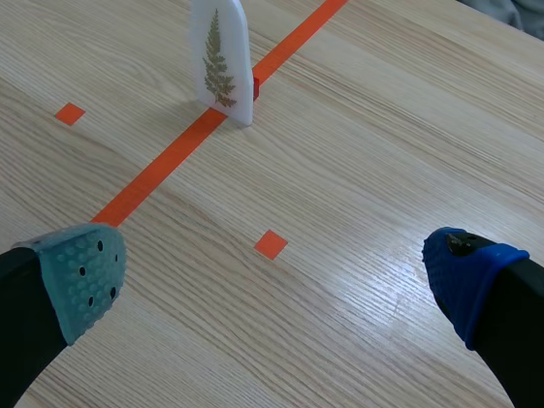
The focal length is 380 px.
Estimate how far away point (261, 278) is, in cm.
29.0
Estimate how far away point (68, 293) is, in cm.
8.7
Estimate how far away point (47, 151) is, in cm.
31.4
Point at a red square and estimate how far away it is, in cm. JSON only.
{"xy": [272, 243], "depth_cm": 30.3}
